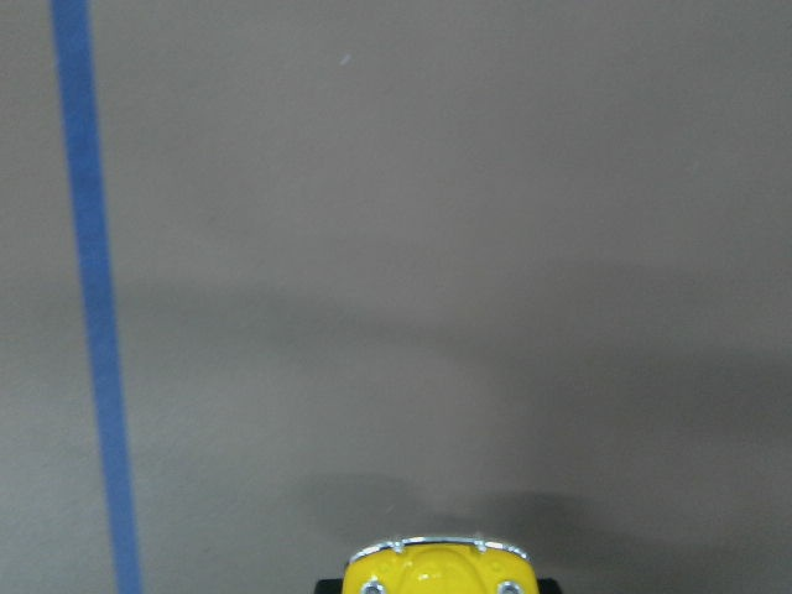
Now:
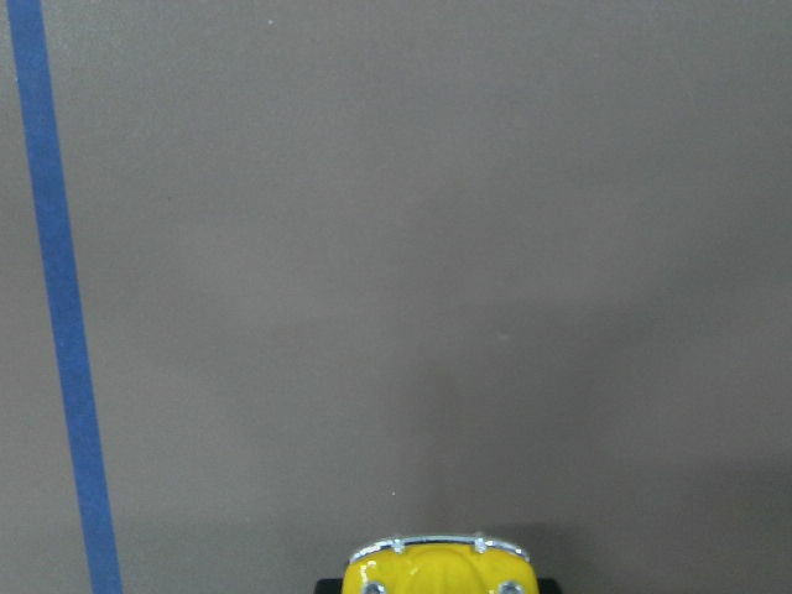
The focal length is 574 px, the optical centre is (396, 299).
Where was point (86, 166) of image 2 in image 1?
[128, 165]
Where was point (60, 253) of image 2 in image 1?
[94, 246]
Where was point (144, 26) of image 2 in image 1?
[206, 25]
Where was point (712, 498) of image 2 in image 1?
[664, 567]
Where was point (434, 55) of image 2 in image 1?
[522, 125]
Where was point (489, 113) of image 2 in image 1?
[563, 198]
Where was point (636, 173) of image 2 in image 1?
[695, 288]
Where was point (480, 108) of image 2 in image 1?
[556, 191]
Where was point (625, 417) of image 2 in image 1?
[609, 493]
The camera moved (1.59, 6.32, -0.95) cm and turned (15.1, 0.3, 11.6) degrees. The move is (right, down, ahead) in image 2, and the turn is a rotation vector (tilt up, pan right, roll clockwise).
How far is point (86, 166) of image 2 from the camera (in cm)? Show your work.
Match in image 1: (128, 165)
Lens distortion: small
Corrected for the turn = (128, 165) rotated by (-15.1, -0.3, -11.6) degrees = (122, 373)
Shift in y = 373 − 166 = 207 px
Pixels from centre = 373 − 299 = 74 px
Depth = (focal length × move down − pixels from centre × move ahead) ÷ shift = (574 × 6.32 − 74 × (-0.95)) ÷ 207 = (3627.68 − (-70.3)) ÷ 207 = 3697.98 ÷ 207 = 17.9 cm
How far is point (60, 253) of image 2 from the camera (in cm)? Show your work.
Match in image 1: (94, 246)
Lens distortion: small
Corrected for the turn = (94, 246) rotated by (-15.1, -0.3, -11.6) degrees = (94, 462)
Shift in y = 462 − 253 = 209 px
Pixels from centre = 462 − 299 = 163 px
Depth = (focal length × move down − pixels from centre × move ahead) ÷ shift = (574 × 6.32 − 163 × (-0.95)) ÷ 209 = (3627.68 − (-154.85)) ÷ 209 = 3782.53 ÷ 209 = 18.1 cm
